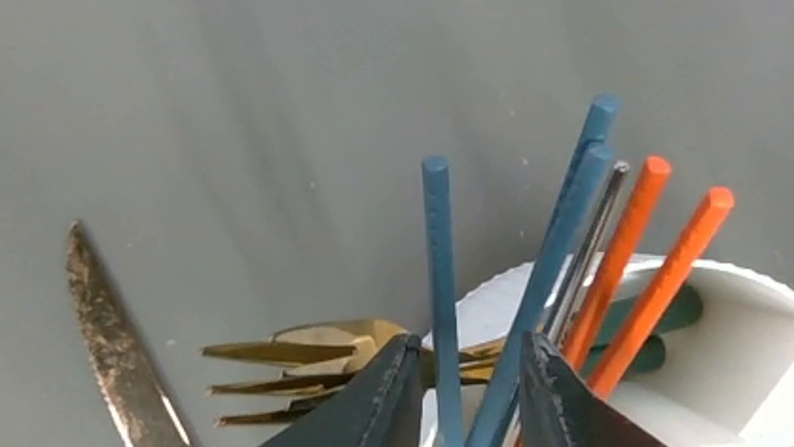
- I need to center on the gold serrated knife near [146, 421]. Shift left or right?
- Left
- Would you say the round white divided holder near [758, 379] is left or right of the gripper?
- Right
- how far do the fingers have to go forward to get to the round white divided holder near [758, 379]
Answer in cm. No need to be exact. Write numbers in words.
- Three centimetres
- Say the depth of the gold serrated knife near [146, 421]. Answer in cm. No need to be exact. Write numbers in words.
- Twenty-six centimetres
